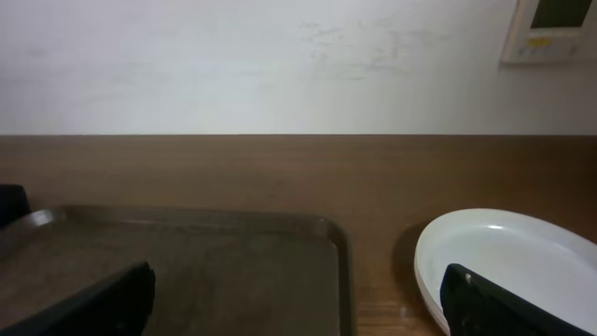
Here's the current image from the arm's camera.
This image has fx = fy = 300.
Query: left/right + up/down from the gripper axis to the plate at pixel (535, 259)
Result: Right: 247 millimeters; down: 145 millimeters
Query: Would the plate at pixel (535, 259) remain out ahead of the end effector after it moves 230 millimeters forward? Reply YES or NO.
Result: NO
